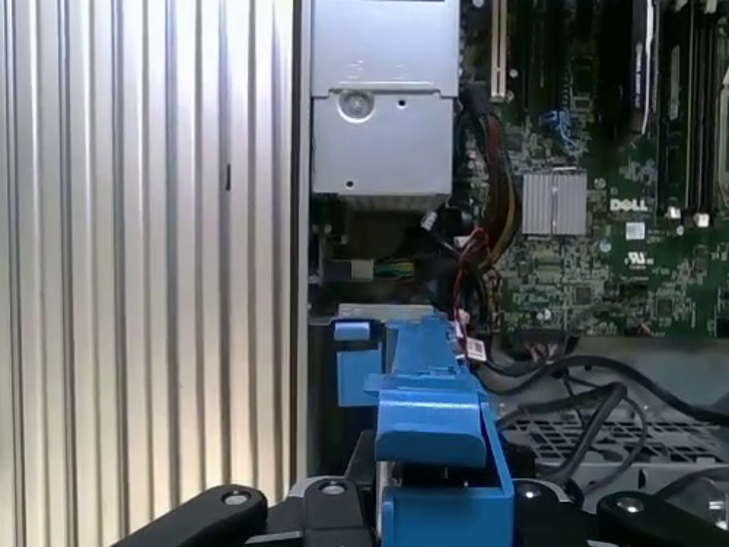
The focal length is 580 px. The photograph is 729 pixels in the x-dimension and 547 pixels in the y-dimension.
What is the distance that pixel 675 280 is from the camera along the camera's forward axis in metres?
0.40

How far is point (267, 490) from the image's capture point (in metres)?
0.42

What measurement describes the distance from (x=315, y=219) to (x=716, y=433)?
11.72 inches

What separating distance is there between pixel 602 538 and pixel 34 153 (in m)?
0.45

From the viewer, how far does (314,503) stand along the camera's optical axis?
0.339 ft

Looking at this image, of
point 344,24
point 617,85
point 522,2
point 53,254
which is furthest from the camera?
point 53,254

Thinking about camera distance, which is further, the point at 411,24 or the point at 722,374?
the point at 722,374

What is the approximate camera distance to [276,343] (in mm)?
426

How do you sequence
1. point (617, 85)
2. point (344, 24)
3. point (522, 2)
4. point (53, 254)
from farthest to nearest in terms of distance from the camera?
point (53, 254) > point (522, 2) > point (617, 85) > point (344, 24)

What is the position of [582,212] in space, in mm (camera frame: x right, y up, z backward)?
(149, 42, -392)

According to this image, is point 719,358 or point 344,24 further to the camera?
point 719,358

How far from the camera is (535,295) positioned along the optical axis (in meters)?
0.40

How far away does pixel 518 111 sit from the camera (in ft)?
1.29

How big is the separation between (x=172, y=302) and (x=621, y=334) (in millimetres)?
322

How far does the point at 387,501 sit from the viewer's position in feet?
0.33

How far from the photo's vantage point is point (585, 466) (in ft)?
1.07

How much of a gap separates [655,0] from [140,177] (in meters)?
0.35

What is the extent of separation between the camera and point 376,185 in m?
0.26

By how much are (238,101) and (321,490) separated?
0.36 meters

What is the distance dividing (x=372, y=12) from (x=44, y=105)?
0.945 feet

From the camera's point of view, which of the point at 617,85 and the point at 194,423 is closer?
the point at 617,85

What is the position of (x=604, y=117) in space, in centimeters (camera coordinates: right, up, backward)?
(15.8, 10.3, -37.8)

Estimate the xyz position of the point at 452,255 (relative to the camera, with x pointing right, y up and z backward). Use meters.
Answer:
(0.052, 0.010, -0.343)
